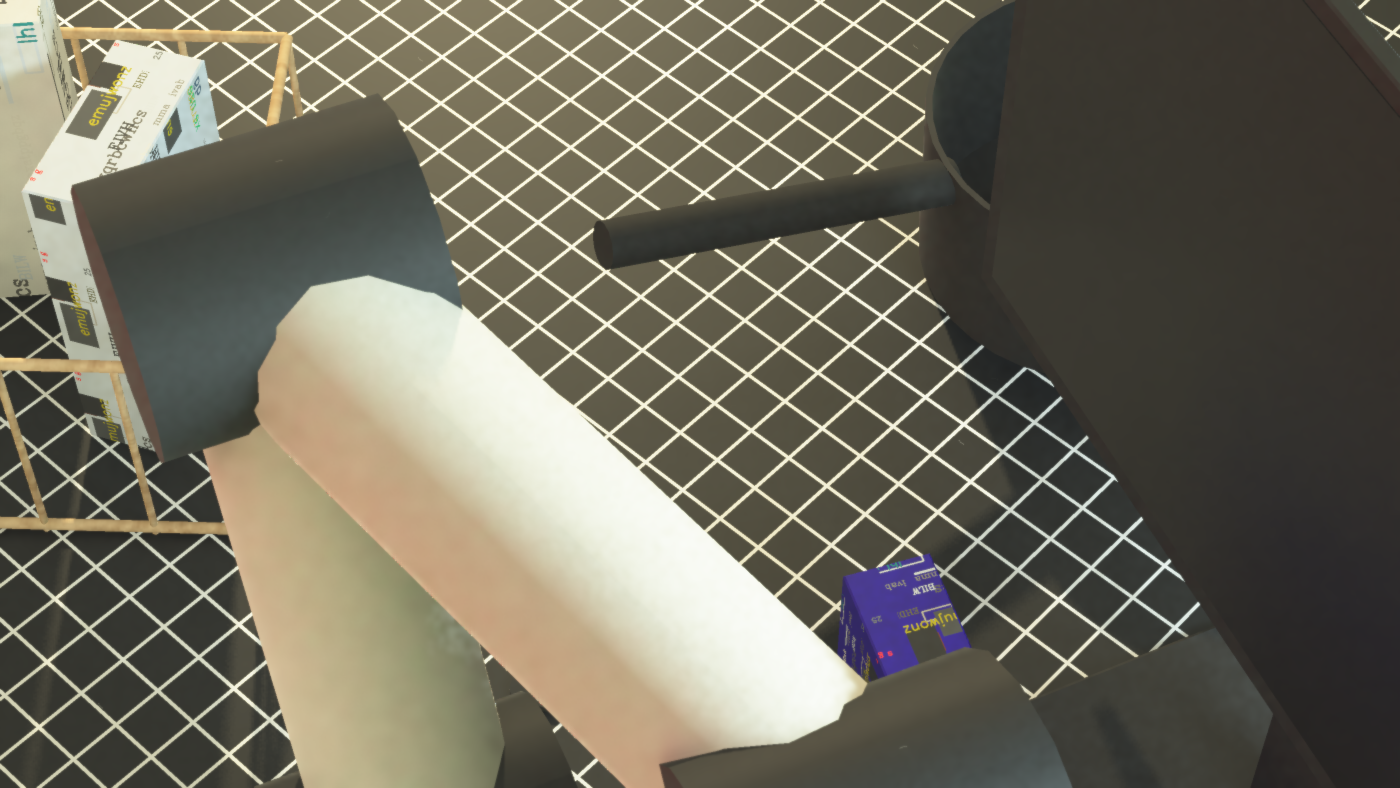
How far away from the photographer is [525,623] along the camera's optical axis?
2.708ft

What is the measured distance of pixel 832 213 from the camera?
123.9 centimetres

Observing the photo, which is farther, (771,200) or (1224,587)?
(771,200)

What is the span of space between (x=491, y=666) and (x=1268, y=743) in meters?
0.331

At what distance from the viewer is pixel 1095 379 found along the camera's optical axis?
1.131m

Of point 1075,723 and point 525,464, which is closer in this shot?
point 525,464

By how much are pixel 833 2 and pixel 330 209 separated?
2.115ft

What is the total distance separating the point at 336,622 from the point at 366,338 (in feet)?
0.367

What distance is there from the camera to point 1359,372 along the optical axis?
92.2cm

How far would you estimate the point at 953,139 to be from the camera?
136.7 centimetres

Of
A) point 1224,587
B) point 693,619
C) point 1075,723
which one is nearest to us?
point 693,619

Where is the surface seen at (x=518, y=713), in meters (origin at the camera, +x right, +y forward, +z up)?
(-0.064, 0.985, -0.112)

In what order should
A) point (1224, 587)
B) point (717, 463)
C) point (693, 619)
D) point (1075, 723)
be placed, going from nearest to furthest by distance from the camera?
point (693, 619) → point (1224, 587) → point (1075, 723) → point (717, 463)

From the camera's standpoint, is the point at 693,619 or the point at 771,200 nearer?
the point at 693,619

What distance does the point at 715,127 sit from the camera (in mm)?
1407

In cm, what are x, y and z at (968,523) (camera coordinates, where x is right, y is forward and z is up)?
(12.0, 125.8, -5.8)

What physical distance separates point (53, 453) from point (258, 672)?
0.517 feet

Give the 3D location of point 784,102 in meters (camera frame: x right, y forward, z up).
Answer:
(0.043, 1.417, 0.147)

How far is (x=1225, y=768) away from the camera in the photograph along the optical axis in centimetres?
117.0

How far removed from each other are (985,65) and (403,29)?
0.309 metres

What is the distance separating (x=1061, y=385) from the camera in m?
1.168

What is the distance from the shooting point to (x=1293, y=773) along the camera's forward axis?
1103 millimetres

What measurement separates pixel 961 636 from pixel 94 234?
1.379 feet
